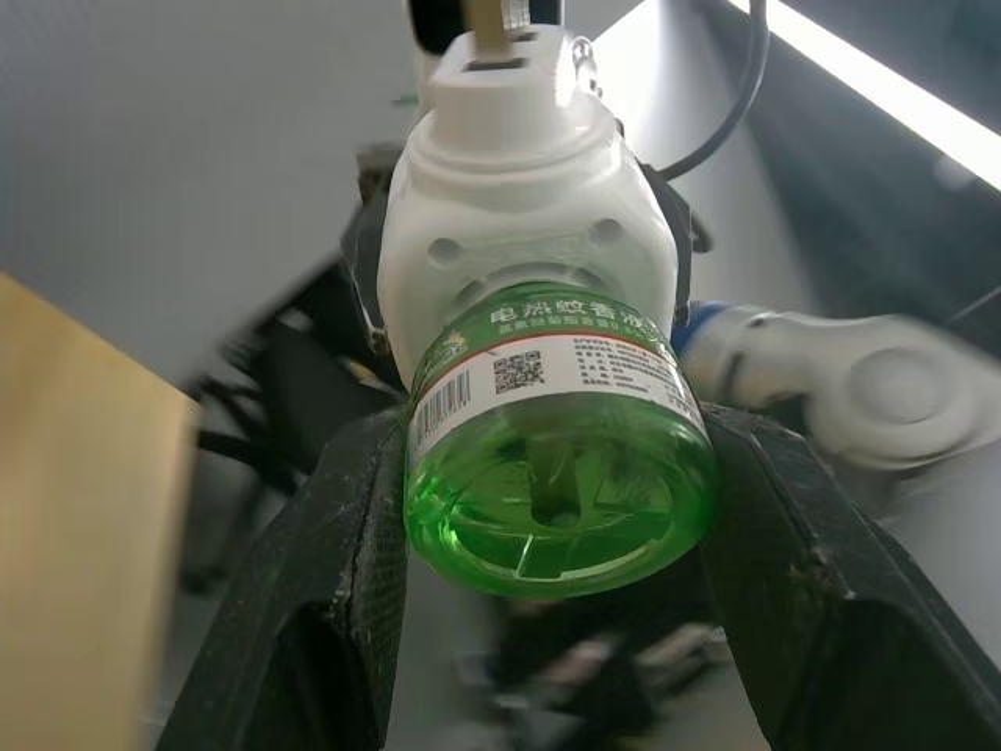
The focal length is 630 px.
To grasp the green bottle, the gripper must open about 0.04 metres.
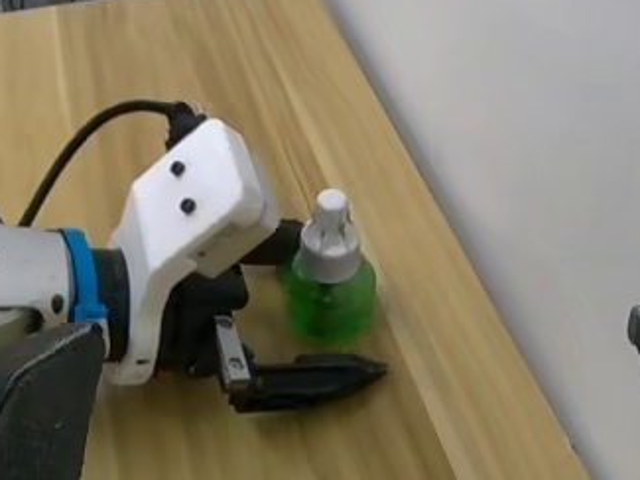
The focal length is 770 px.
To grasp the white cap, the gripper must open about 0.03 metres.
